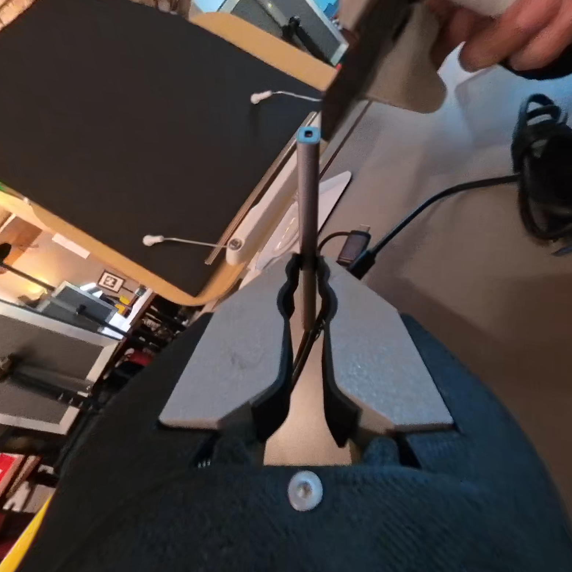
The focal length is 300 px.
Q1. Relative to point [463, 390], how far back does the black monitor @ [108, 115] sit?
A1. About 28.6cm.

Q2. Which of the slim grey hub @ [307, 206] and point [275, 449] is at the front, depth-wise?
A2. The slim grey hub @ [307, 206] is closer.

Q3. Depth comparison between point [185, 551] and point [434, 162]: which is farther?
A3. Point [434, 162] is farther.

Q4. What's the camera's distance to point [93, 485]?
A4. 5.7cm or so.

